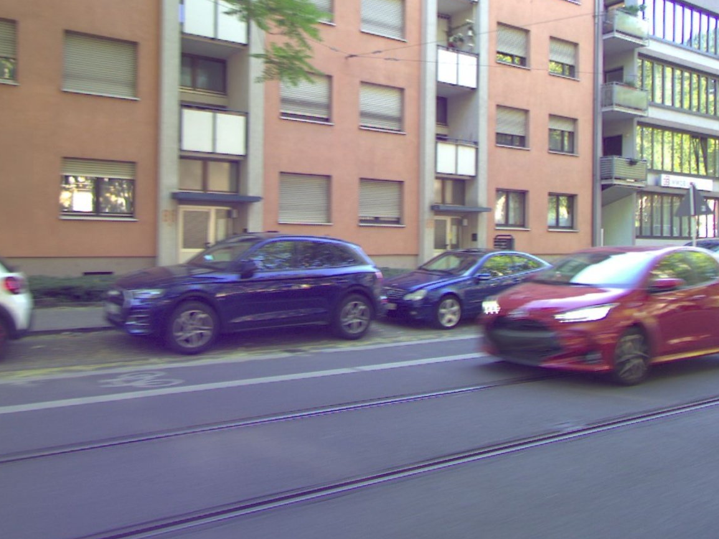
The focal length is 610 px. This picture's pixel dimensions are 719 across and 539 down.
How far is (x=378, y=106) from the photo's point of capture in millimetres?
19315

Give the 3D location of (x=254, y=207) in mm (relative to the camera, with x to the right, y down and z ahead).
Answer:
(-2883, -1617, 16471)

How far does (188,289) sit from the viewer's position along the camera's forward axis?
8334 mm

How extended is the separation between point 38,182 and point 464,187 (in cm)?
1401

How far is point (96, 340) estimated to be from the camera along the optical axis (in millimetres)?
8563

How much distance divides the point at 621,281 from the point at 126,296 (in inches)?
247

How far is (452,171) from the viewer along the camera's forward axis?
21.3 metres

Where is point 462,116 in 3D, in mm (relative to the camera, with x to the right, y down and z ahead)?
(3558, -5154, 21823)

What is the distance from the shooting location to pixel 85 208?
14208mm

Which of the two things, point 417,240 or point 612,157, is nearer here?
point 417,240

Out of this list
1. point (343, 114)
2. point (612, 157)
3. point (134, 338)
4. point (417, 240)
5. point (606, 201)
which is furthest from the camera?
point (606, 201)

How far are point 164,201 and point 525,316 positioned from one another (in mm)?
10128

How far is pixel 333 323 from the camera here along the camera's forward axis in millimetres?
10020

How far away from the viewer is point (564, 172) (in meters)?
24.9

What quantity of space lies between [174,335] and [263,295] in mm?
1474

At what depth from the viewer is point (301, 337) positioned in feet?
31.8

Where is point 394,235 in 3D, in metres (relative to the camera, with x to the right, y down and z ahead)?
(1.06, -1.04, 19.83)

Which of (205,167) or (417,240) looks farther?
(417,240)

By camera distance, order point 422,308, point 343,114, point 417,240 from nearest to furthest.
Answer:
point 422,308, point 343,114, point 417,240

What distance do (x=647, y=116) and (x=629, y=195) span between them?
3.59 meters

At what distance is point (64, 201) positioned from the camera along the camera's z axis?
14120 millimetres

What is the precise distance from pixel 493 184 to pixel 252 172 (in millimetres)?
10124

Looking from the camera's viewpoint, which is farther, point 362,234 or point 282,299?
point 362,234
